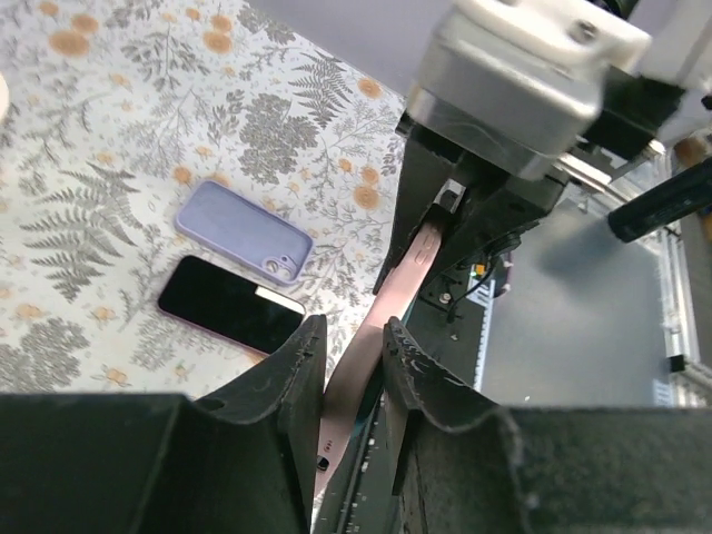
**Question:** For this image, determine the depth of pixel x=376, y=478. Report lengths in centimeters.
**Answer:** Close to 45.9 cm.

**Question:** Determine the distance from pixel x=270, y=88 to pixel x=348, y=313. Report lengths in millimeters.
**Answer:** I'd say 343 mm.

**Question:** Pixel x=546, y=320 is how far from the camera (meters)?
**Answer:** It's 0.658 m away.

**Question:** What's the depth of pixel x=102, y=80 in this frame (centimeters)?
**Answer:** Looks like 51.0 cm.

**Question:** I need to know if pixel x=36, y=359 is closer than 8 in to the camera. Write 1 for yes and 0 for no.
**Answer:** 0

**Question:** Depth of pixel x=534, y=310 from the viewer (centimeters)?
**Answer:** I'd estimate 65.4 cm.

